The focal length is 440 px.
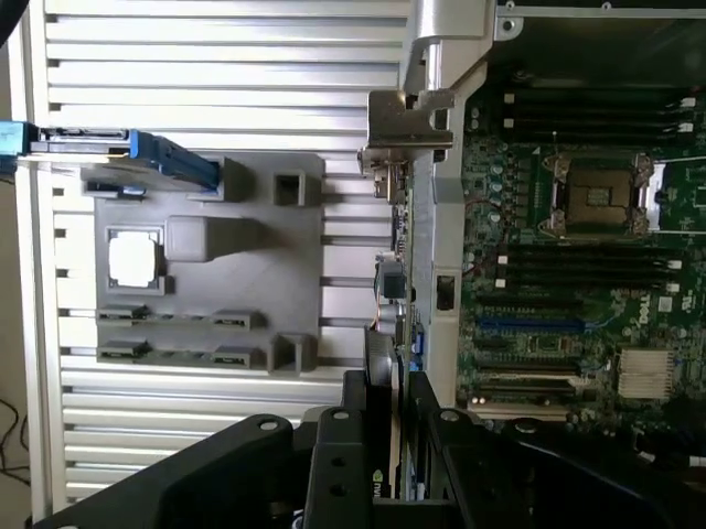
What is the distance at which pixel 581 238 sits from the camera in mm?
381

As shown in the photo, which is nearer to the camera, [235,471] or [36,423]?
[235,471]

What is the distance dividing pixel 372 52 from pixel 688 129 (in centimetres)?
27.4

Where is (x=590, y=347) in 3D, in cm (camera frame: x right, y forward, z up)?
(21.7, 39.2, -7.1)

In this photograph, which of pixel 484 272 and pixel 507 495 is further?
pixel 484 272

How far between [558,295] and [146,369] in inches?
15.74

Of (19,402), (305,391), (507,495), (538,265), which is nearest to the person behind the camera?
(507,495)

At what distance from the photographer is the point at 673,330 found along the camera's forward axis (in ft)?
1.27

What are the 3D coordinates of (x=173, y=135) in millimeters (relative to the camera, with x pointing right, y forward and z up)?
(-169, 410, 128)

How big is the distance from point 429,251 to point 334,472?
0.18 m

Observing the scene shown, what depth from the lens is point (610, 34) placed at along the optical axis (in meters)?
0.26

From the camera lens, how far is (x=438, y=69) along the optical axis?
0.24 meters

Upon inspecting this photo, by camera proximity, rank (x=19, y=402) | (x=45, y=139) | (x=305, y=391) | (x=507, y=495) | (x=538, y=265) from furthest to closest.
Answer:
(x=19, y=402) → (x=305, y=391) → (x=538, y=265) → (x=45, y=139) → (x=507, y=495)

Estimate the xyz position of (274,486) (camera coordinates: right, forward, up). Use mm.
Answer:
(-18, 99, -50)

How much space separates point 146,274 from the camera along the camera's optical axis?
401mm

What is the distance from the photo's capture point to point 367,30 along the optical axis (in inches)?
15.35

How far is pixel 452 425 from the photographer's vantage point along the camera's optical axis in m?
0.11

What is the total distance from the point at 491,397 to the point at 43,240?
0.46 meters

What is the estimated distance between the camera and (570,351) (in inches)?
15.49

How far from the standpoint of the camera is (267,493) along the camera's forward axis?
0.10m

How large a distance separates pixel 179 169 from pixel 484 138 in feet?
0.83

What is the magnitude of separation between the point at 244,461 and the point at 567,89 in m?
0.40

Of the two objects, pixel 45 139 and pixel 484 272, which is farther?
pixel 484 272
